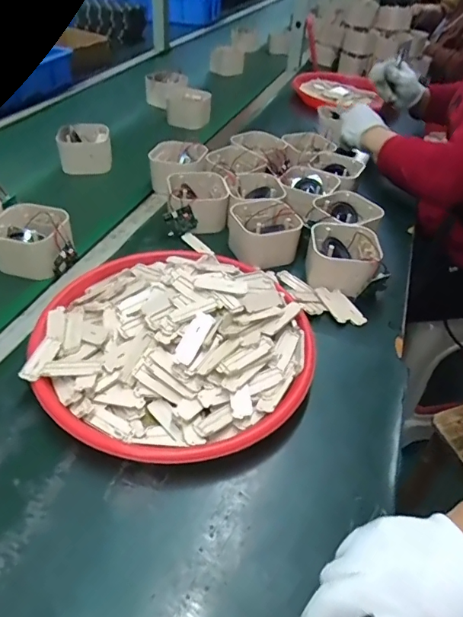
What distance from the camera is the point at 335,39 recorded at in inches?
54.47

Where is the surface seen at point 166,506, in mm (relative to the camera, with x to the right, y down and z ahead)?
(-55, 166, 378)

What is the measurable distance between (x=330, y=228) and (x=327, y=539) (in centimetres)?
40.2

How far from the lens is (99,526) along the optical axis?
36.5 centimetres

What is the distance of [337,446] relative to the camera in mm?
434

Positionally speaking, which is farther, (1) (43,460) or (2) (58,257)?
(2) (58,257)

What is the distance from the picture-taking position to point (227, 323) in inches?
18.81

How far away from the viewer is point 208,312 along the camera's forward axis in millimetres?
477

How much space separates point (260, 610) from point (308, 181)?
1.981ft

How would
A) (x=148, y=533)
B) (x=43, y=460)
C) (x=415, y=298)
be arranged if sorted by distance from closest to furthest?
(x=148, y=533) → (x=43, y=460) → (x=415, y=298)

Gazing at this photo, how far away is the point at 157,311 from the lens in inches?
18.76

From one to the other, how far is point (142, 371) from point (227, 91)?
1143 millimetres

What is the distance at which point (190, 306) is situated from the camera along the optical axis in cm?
48.3

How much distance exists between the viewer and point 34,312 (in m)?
0.523

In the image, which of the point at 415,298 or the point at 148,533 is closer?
the point at 148,533

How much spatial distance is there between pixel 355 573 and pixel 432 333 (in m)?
0.807

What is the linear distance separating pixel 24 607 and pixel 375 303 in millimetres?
482

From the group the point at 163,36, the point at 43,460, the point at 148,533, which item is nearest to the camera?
the point at 148,533

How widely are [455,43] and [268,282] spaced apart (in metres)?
1.392

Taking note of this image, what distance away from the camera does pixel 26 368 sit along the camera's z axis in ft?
1.414

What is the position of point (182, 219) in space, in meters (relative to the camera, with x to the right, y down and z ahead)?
(-0.071, -0.128, 0.653)

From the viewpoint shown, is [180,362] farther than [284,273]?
No

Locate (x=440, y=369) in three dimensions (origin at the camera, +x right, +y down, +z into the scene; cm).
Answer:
(56.2, 16.5, 121.3)
